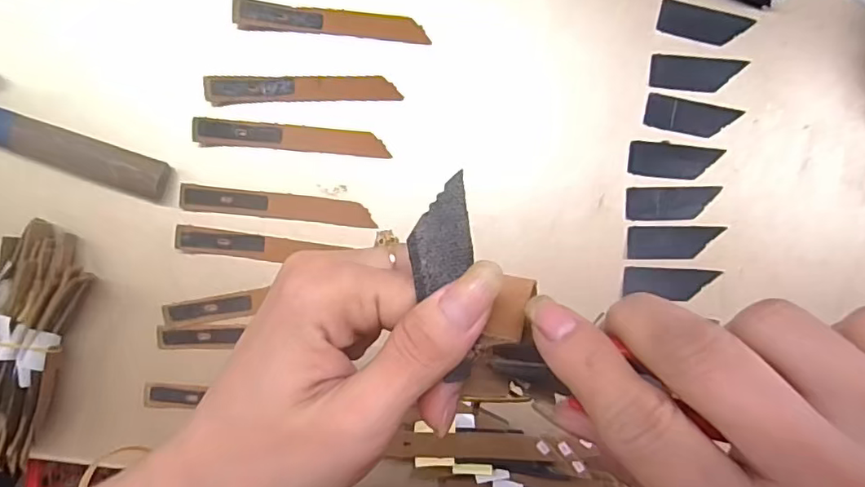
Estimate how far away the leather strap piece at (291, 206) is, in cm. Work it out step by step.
Endpoints: (178, 196), (370, 216)
Physical size ~ 13.0 cm
Size in the image = sqrt((370 - 178)**2 + (216 - 196)**2) = 193 px
Focal length ~ 550 px
Distance from the camera = focal length * physical size / size in the image = 550 * 13.0 / 193 = 37.0 cm
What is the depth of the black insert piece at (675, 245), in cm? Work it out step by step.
Endpoints: (627, 231), (723, 231)
Physical size ~ 6.8 cm
Size in the image = 723 - 627 = 96 px
Distance from the camera = focal length * physical size / size in the image = 550 * 6.8 / 96 = 39.0 cm
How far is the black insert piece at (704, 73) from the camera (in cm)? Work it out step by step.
Endpoints: (650, 62), (743, 69)
Physical size ~ 6.6 cm
Size in the image = sqrt((743 - 650)**2 + (69 - 62)**2) = 93 px
Distance from the camera = focal length * physical size / size in the image = 550 * 6.6 / 93 = 39.0 cm
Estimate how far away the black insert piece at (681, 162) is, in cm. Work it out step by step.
Endpoints: (628, 149), (721, 156)
Physical size ~ 6.5 cm
Size in the image = sqrt((721 - 628)**2 + (156 - 149)**2) = 93 px
Distance from the camera = focal length * physical size / size in the image = 550 * 6.5 / 93 = 38.4 cm
